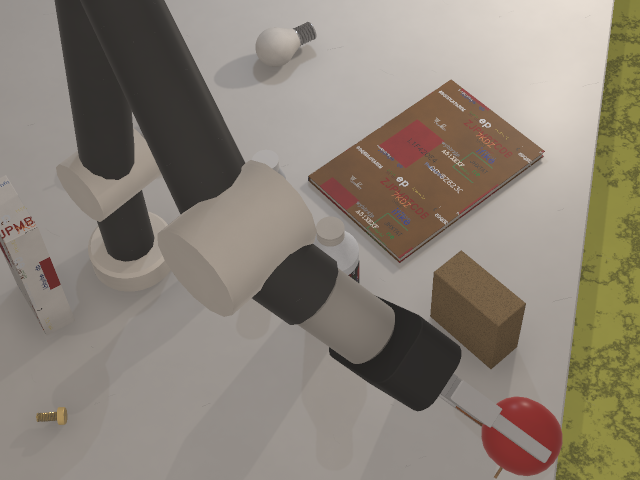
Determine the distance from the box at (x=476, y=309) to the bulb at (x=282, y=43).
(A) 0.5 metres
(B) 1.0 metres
A
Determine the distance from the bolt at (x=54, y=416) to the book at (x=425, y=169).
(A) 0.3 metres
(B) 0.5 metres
B
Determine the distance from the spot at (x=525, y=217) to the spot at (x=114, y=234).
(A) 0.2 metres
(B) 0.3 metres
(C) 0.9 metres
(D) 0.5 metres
D
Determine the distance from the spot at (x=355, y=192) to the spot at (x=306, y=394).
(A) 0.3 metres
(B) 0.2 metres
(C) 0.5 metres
A
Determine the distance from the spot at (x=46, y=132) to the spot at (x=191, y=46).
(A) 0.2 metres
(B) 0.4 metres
A
